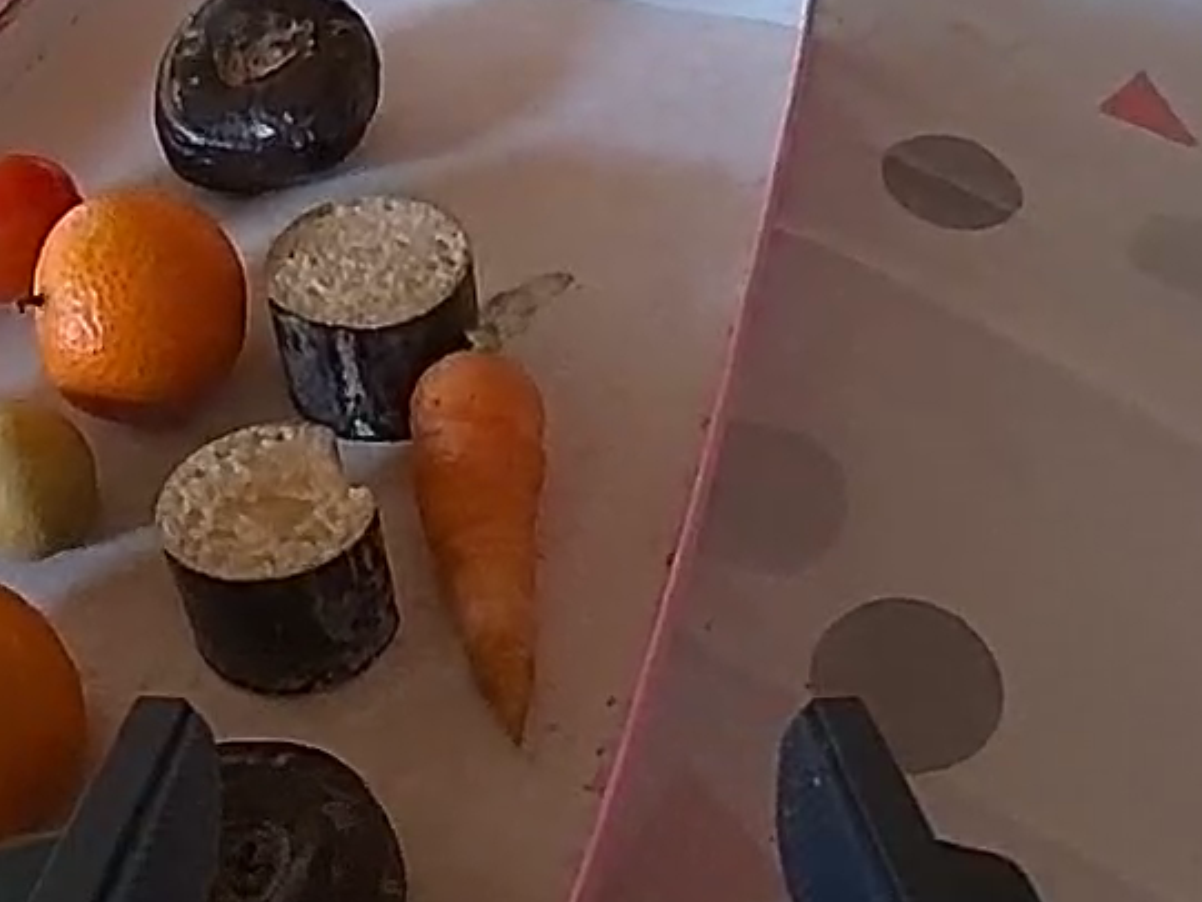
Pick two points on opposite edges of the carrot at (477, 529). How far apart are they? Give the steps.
True span ≈ 5.1 cm
Endpoints: (477, 349), (477, 678)
Span in pixels = 678 - 349 = 329 px
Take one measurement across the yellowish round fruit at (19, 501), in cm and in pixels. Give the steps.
True span ≈ 2.4 cm
Endpoints: (19, 403), (19, 556)
Span in pixels = 556 - 403 = 153 px
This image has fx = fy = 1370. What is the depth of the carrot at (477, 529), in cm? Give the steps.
Depth = focal length · true span / span in pixels = 1370 · 5.1 / 329 = 21.2 cm
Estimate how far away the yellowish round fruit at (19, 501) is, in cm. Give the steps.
Depth = focal length · true span / span in pixels = 1370 · 2.4 / 153 = 21.5 cm
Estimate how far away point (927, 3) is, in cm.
32.2
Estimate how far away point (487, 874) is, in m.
0.179
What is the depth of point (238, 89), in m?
0.265
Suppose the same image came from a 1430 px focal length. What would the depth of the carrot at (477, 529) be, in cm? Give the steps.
Depth = focal length · true span / span in pixels = 1430 · 5.1 / 329 = 22.2 cm
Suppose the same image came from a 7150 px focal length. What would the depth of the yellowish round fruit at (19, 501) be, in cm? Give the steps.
Depth = focal length · true span / span in pixels = 7150 · 2.4 / 153 = 112.2 cm
